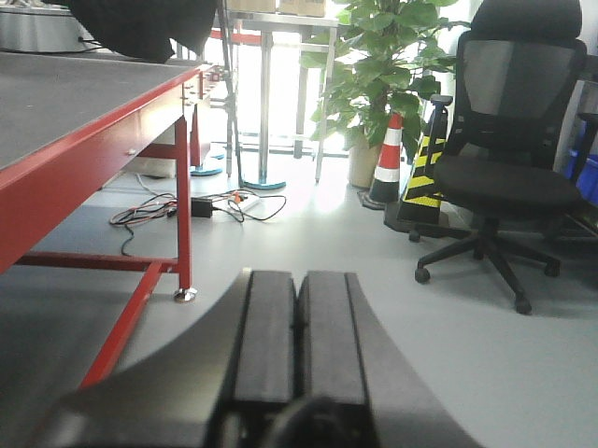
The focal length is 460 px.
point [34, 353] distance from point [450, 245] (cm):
149
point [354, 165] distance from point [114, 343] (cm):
181
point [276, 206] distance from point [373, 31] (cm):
100
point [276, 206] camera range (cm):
240
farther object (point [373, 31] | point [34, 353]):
point [373, 31]
